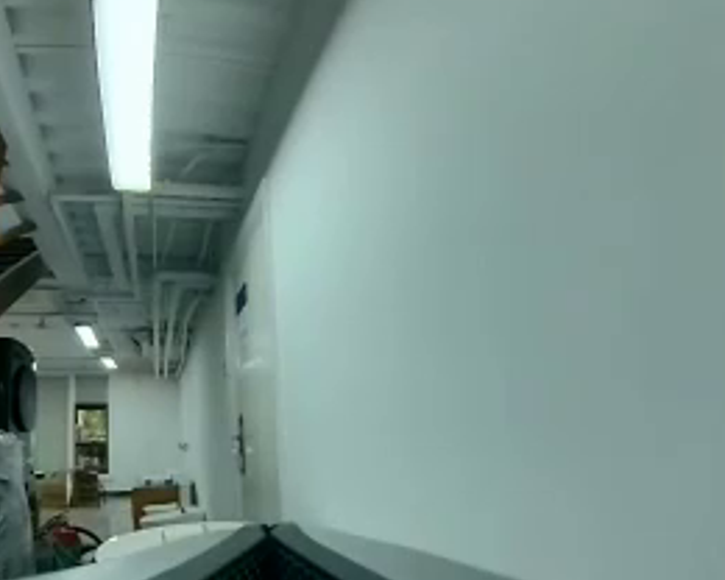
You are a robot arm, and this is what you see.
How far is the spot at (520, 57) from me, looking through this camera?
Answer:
approximately 21.9 in
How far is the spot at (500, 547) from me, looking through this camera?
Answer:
approximately 21.3 in
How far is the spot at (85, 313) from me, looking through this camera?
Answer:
approximately 124.2 in
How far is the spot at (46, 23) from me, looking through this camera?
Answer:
approximately 45.1 in
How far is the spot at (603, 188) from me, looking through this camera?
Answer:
approximately 18.0 in
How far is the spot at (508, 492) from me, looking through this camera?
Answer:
approximately 21.5 in
